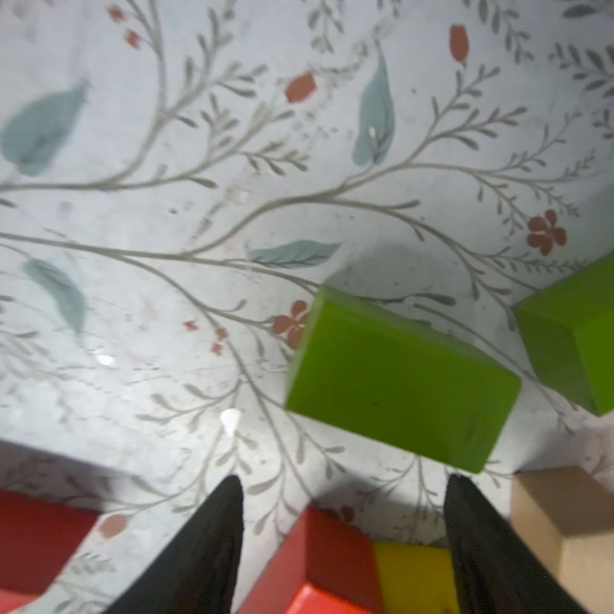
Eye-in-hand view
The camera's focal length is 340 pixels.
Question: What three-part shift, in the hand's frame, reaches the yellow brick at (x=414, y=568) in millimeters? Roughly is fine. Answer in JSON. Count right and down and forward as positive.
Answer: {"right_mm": 23, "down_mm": 51, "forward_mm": 10}

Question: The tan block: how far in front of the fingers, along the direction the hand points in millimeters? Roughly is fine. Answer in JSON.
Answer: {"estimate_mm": 7}

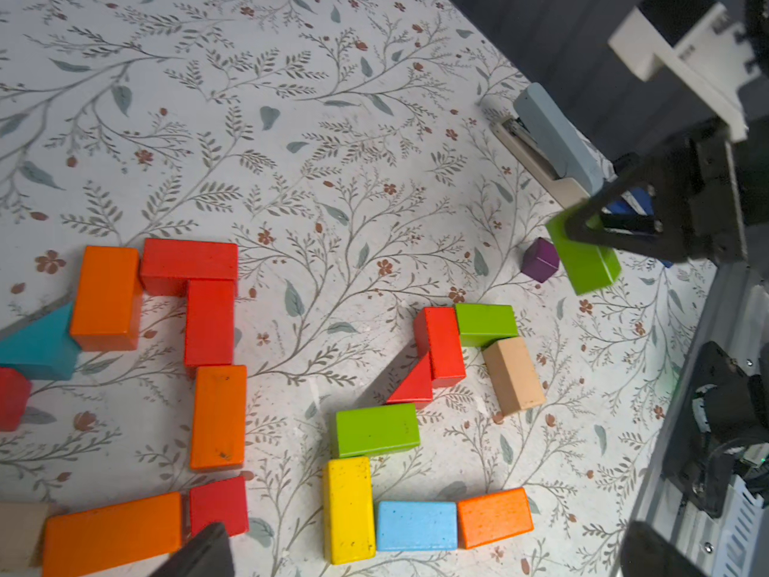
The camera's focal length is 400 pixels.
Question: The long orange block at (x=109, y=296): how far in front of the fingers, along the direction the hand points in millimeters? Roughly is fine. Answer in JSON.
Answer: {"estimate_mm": 170}

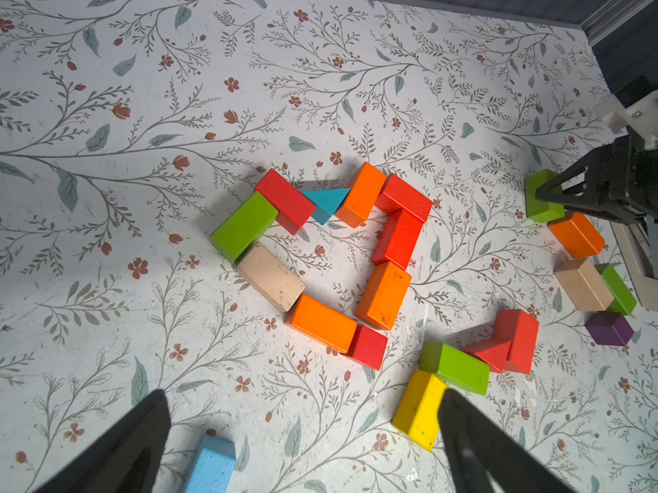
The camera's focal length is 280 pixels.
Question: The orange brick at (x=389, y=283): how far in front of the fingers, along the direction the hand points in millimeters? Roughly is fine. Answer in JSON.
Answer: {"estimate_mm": 171}

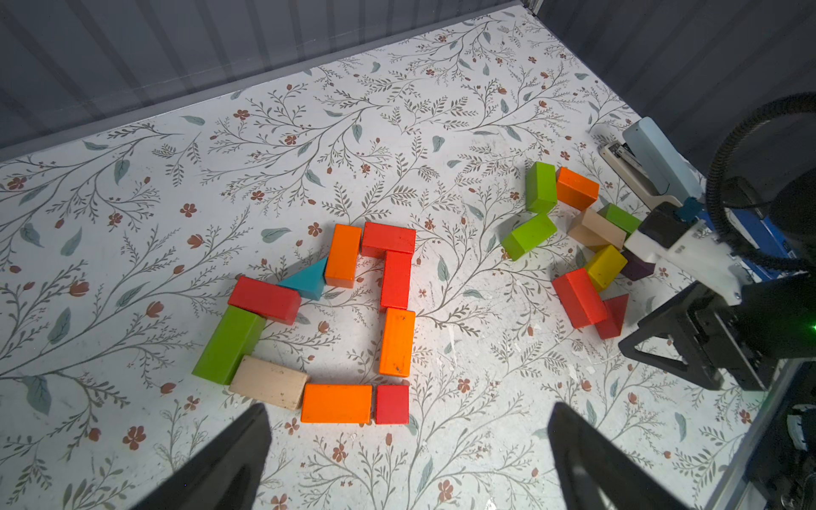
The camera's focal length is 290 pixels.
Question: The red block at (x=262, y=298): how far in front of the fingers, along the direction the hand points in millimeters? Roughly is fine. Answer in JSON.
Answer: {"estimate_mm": 167}

